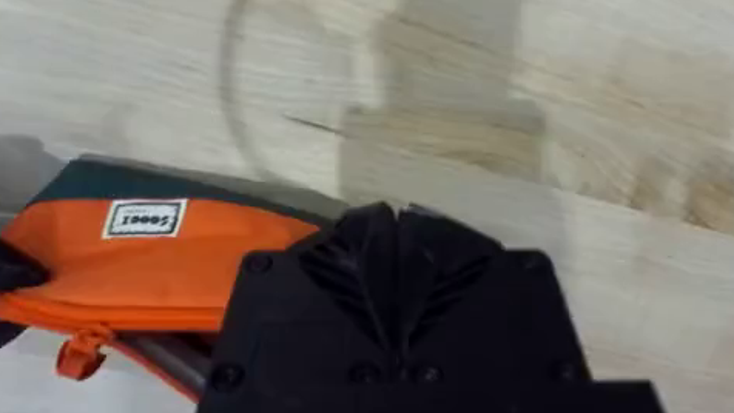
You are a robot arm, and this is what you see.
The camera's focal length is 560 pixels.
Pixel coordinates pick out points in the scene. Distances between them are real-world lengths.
**how far is it the spot at pixel 653,211 to the spot at pixel 397,147
Use a full sentence.**
Measured in 3D, the distance from the spot at pixel 653,211 to the spot at pixel 397,147 is 6.0 in.

**how far is it the spot at pixel 238,67 to the spot at pixel 198,365
Use a full sentence.**
Measured in 3D, the distance from the spot at pixel 238,67 to the spot at pixel 198,365 is 5.7 in.

**how far is it the spot at pixel 150,8 to the spot at pixel 307,150
Use a full sentence.**
Measured in 3D, the distance from the spot at pixel 150,8 to the spot at pixel 307,150 is 4.1 in.

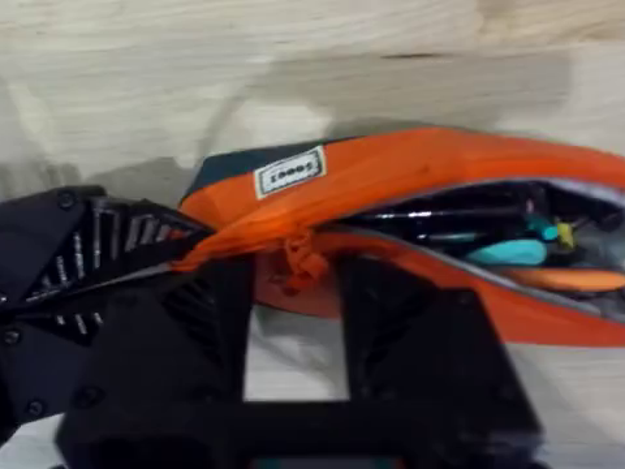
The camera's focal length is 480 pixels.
**how far is it the spot at pixel 591,123 to the spot at pixel 289,120
Use a full sentence.**
Measured in 3D, the distance from the spot at pixel 591,123 to the spot at pixel 289,120 is 6.4 in.

**how far is it the spot at pixel 149,31 to the spot at pixel 205,97
Use a full sentence.**
Measured in 3D, the distance from the spot at pixel 149,31 to the spot at pixel 205,97 is 1.8 in.

**how far is it the spot at pixel 607,24 to the spot at pixel 300,104
Use a full sentence.**
Measured in 3D, the distance from the spot at pixel 607,24 to the spot at pixel 300,104 is 6.4 in.

